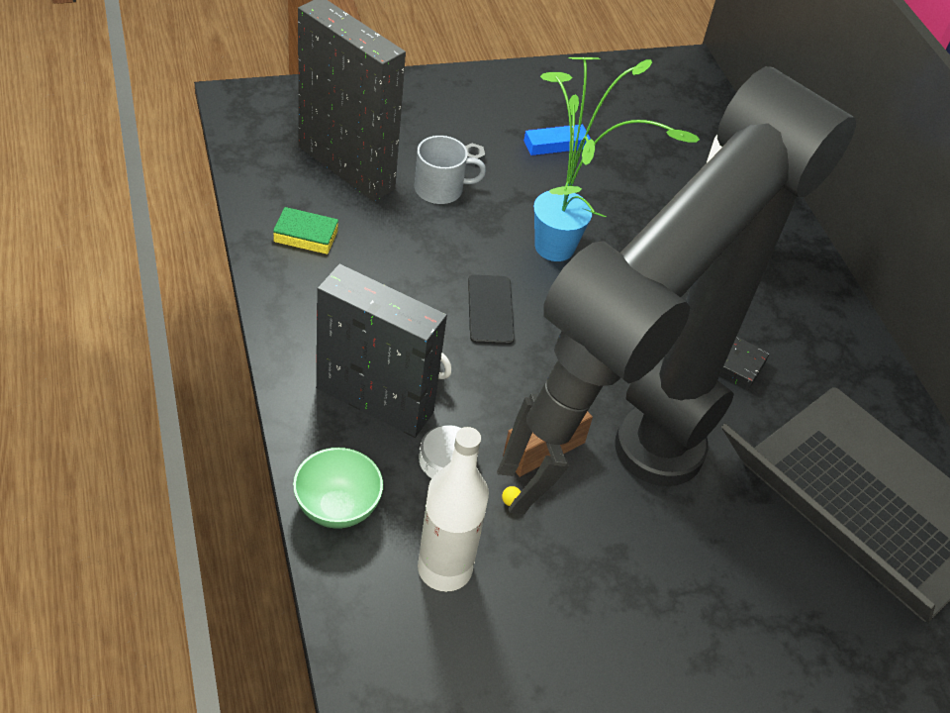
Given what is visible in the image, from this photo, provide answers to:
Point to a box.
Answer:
[743, 363]

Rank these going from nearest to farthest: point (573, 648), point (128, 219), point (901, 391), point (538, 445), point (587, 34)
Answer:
point (573, 648) → point (538, 445) → point (901, 391) → point (128, 219) → point (587, 34)

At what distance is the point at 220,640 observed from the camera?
2.466 metres

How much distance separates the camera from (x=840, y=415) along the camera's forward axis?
1.866 meters

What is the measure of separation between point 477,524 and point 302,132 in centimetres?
92.9

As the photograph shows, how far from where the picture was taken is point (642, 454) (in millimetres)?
1745

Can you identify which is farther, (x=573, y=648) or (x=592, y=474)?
(x=592, y=474)

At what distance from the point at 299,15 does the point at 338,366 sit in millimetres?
617

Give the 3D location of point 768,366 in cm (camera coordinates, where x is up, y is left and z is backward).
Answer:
(-1.7, -47.9, -193.2)

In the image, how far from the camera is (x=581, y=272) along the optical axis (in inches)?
47.67

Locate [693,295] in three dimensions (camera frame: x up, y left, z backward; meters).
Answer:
(0.079, -0.282, -1.528)

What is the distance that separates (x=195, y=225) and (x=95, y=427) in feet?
2.332

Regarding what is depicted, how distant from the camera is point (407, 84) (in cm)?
230.8

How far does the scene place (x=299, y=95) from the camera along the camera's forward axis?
2.064 meters

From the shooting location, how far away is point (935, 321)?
1.890 meters

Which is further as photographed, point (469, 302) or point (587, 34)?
point (587, 34)

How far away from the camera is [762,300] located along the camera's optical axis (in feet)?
6.660

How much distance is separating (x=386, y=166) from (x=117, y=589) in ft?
3.691

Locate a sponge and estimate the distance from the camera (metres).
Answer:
[306,230], 1.980 metres
